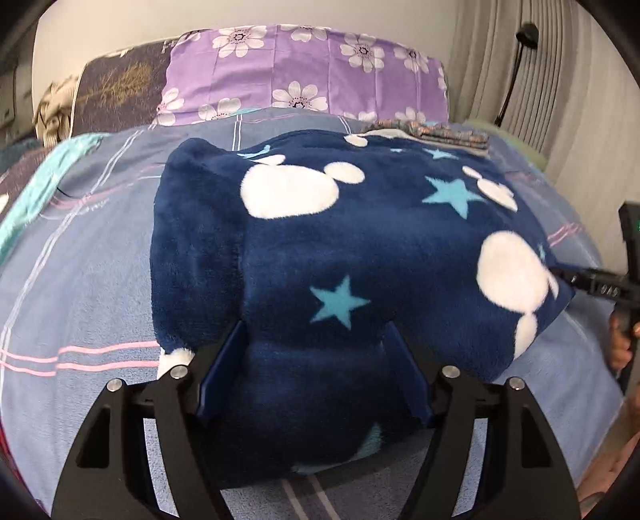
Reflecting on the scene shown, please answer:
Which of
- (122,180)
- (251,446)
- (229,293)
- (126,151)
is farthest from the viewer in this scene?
(126,151)

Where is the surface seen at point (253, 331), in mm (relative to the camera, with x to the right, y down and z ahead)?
(-27, 31, 102)

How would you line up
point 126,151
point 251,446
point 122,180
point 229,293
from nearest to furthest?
point 251,446 < point 229,293 < point 122,180 < point 126,151

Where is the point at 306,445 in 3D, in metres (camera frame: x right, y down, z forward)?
(-0.004, 0.072, 0.076)

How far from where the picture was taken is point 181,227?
0.12 meters

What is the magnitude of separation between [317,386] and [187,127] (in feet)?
2.61

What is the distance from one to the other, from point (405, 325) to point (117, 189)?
0.45 metres

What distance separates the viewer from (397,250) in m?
0.12

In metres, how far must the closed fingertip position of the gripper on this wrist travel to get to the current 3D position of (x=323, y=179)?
0.09

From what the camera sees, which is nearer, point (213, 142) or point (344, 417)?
point (344, 417)

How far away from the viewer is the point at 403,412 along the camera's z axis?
84mm

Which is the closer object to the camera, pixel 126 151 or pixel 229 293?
pixel 229 293

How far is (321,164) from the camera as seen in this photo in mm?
175

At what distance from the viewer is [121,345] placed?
0.384ft

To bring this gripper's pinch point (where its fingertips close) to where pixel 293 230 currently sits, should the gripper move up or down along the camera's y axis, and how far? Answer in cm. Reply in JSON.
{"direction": "up", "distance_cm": 5.0}

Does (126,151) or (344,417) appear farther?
(126,151)

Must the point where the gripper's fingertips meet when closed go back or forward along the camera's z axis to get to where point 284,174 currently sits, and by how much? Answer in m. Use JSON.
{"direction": "forward", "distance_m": 0.025}

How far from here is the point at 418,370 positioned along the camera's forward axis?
0.240 feet

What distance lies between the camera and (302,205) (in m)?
0.14

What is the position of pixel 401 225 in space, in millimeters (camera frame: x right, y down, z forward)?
(46, -19, 129)

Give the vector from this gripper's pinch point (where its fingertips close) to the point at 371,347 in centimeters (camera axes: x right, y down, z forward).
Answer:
(2.4, 0.3, -3.1)

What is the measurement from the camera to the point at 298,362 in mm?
95

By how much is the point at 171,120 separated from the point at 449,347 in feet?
3.46

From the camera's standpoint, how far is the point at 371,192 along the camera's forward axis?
156 millimetres

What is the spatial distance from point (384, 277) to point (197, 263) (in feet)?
0.30

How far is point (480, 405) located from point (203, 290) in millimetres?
121

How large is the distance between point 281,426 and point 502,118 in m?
1.61
